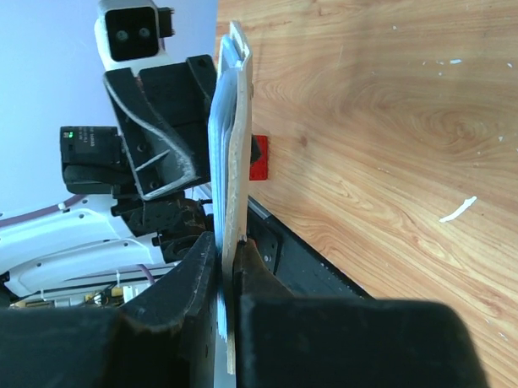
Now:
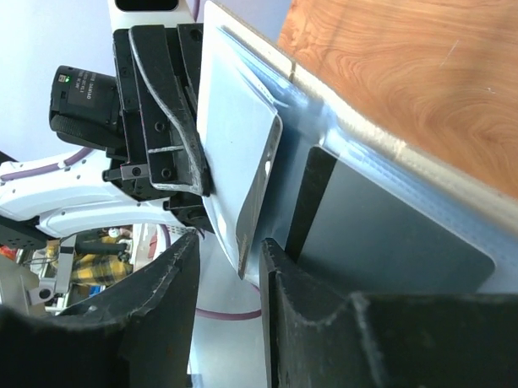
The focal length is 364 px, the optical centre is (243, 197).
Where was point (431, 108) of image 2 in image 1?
[340, 100]
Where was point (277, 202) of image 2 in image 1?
moved
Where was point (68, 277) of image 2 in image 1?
hidden
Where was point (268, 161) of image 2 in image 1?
moved
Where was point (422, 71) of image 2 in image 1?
[325, 75]
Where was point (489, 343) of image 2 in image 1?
on the gripper
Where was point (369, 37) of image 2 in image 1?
[281, 63]
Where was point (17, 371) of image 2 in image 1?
on the gripper
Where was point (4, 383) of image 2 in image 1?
on the gripper
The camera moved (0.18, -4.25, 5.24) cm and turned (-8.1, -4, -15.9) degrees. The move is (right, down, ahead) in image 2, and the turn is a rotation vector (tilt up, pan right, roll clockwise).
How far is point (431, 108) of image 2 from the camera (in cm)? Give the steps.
Same point in image 1: (340, 100)
Lens distortion: small
With the camera's turn undone = (340, 100) rotated by (8.1, 4, 15.9) degrees = (405, 77)
Shift in y = 77 - 108 = -31 px
Pixels from centre = 77 - 197 = -120 px
Depth = (focal length * move down - pixels from centre * move ahead) / shift = (364 * (-4.25) - (-120) * 5.24) / (-31) = (-1547 - (-628.8)) / (-31) = -918.2 / (-31) = 29.6 cm
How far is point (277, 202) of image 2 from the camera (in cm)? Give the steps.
Same point in image 1: it moved, so can't triangulate
Depth by eye ≈ 13.4 cm
